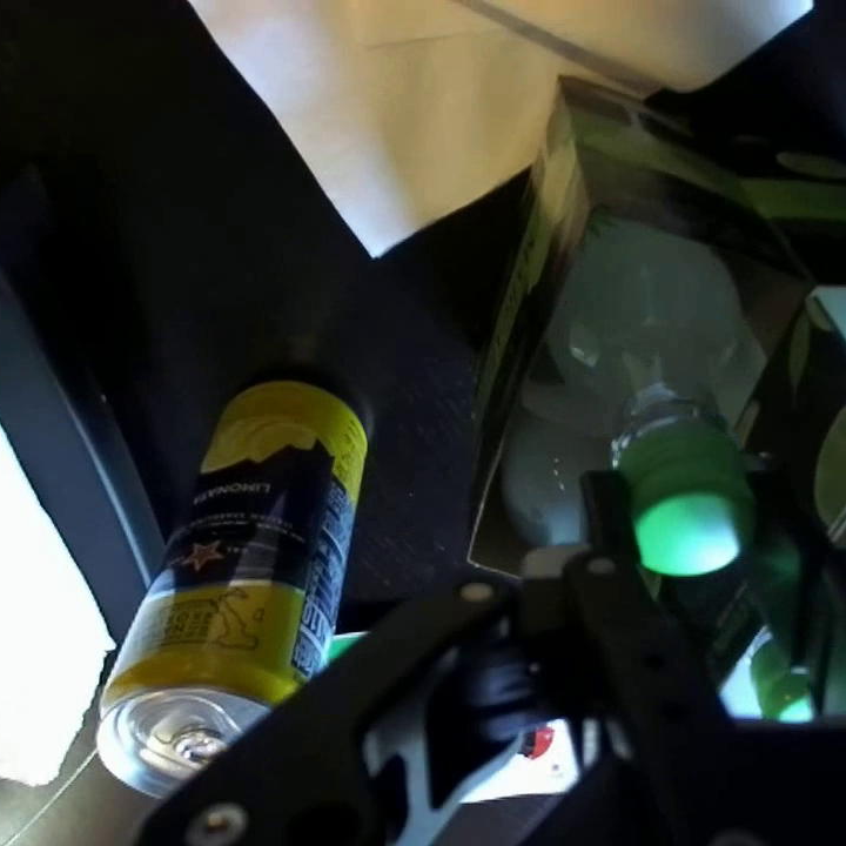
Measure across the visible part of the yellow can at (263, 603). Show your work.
Physical size ≈ 5.4 cm
Edges: (165, 560), (334, 634)
Size in the image = √((334 - 165)² + (634 - 560)²) = 184 px
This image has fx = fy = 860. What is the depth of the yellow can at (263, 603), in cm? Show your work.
Distance from the camera = focal length × physical size / size in the image = 860 × 5.4 / 184 = 25.2 cm
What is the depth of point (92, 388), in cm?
30.6
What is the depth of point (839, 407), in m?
0.197
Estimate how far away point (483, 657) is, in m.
0.114
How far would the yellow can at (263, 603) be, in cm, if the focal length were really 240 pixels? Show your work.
Distance from the camera = focal length × physical size / size in the image = 240 × 5.4 / 184 = 7.0 cm
